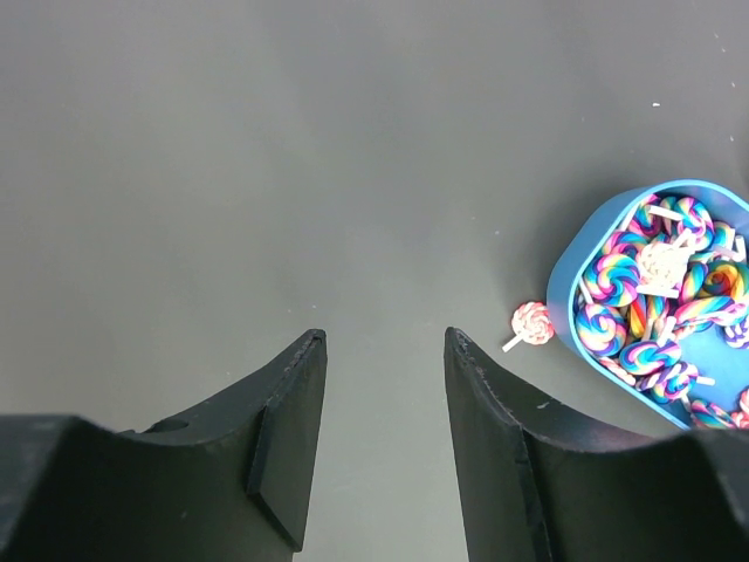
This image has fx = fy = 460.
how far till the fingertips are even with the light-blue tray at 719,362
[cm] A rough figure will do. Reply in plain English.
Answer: Measured along the approach axis, the fingertips are short of the light-blue tray at 719,362 by 5 centimetres.
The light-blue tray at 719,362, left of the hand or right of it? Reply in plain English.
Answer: Relative to the gripper, the light-blue tray at 719,362 is on the right.
